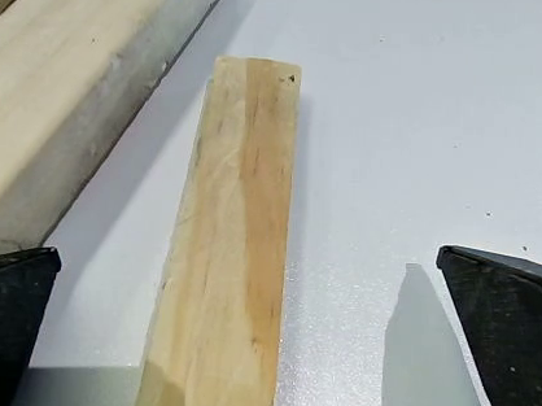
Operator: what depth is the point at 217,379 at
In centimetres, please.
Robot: 7.3 centimetres
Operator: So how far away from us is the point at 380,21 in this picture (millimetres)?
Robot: 172 millimetres
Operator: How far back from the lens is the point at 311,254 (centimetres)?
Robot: 11.4 centimetres
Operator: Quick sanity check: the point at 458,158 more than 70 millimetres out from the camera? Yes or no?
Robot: Yes
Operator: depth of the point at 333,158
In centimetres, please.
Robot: 13.3 centimetres
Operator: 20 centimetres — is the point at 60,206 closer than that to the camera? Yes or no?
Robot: Yes
